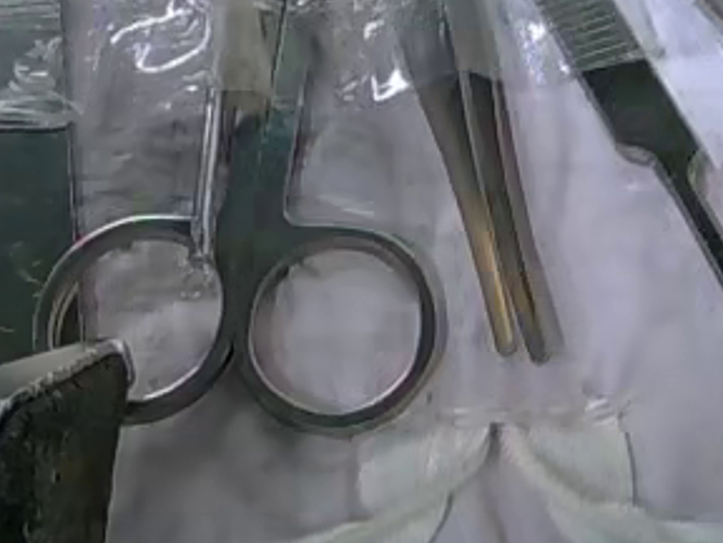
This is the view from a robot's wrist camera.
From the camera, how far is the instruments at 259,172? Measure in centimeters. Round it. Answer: 12
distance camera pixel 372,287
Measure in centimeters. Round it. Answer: 11
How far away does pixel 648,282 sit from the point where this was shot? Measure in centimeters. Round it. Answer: 10
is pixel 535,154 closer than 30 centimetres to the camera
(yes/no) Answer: Yes.
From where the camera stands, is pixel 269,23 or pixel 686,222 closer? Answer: pixel 686,222
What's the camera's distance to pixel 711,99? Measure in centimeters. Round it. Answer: 12
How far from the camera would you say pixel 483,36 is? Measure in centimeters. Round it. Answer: 13
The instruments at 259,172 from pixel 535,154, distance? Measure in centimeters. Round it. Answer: 3
